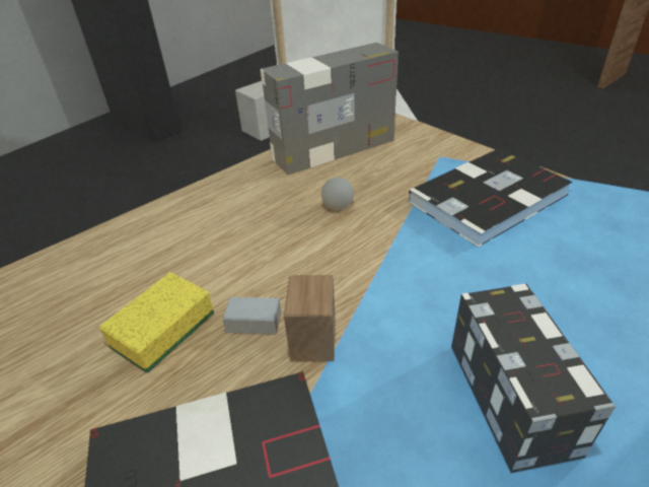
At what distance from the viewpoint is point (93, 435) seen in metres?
0.41

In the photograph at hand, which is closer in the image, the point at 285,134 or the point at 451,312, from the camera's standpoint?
the point at 451,312

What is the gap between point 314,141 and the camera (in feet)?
2.44

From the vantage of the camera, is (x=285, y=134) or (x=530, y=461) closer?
(x=530, y=461)

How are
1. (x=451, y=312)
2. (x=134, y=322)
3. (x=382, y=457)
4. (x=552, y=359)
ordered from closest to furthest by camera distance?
1. (x=552, y=359)
2. (x=382, y=457)
3. (x=134, y=322)
4. (x=451, y=312)

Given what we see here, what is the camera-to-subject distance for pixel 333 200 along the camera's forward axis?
0.65m

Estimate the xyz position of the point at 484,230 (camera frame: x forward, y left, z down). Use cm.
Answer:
(58.7, -19.7, -1.6)

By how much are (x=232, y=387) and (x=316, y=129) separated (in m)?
0.43

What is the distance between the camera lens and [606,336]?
48.1 cm

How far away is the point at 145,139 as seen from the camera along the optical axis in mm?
2564

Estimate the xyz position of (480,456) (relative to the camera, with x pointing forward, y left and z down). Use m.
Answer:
(0.393, -0.128, 0.175)

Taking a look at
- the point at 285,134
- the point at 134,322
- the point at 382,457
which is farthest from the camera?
the point at 285,134

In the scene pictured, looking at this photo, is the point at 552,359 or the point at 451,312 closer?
the point at 552,359

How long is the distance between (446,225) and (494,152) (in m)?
0.18

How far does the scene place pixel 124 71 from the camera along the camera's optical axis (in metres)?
2.35

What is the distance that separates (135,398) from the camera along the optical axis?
0.45m

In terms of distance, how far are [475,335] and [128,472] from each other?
309 mm

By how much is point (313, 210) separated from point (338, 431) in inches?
13.26

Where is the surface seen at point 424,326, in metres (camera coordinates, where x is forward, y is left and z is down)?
(0.503, -0.105, 0.087)

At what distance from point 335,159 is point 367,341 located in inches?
14.96

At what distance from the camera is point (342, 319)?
1.695 ft

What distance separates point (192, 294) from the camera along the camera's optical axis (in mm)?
508

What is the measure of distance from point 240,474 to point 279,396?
0.245 ft
